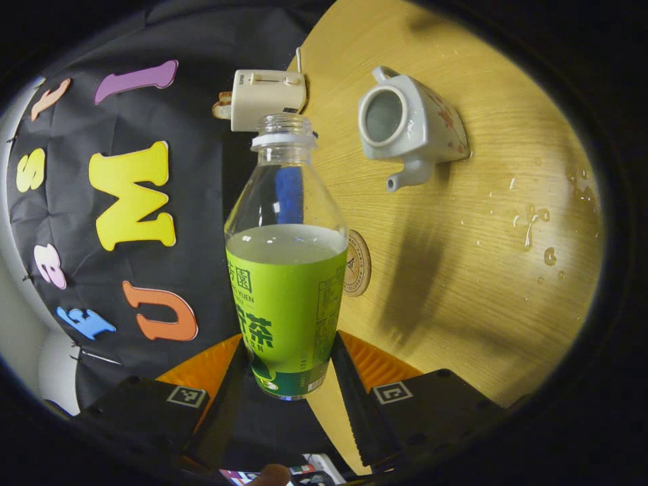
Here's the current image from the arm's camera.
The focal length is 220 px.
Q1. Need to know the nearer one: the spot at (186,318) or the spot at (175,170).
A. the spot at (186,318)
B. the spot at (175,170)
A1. B

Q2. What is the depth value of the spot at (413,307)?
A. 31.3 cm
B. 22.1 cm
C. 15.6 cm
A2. B

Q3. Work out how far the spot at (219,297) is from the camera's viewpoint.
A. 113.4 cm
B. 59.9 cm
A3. B

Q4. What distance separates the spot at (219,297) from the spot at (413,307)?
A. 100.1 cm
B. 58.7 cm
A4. B

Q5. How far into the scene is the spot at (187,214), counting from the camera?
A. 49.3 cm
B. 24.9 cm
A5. A

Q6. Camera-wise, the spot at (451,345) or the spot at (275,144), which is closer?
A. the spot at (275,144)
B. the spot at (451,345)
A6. A

